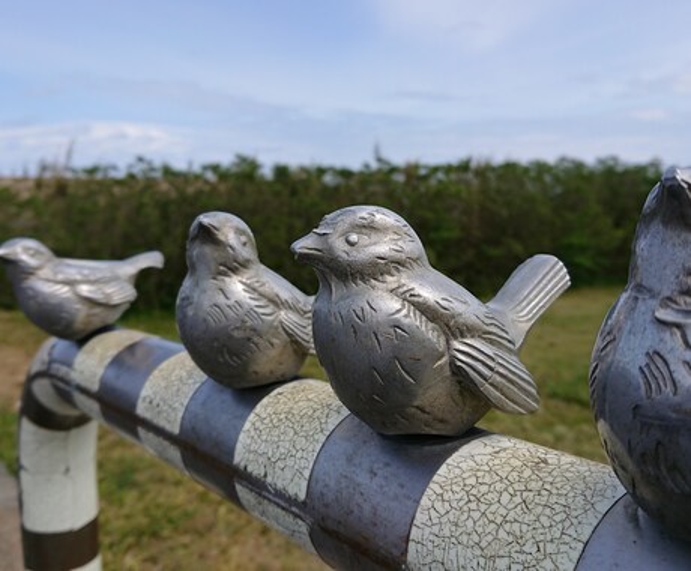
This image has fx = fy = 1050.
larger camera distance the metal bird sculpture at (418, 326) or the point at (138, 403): the point at (138, 403)
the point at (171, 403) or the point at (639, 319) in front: the point at (639, 319)
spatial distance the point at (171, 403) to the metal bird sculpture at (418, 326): 243 millimeters
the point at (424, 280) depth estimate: 517 millimeters
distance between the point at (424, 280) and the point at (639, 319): 134 millimeters
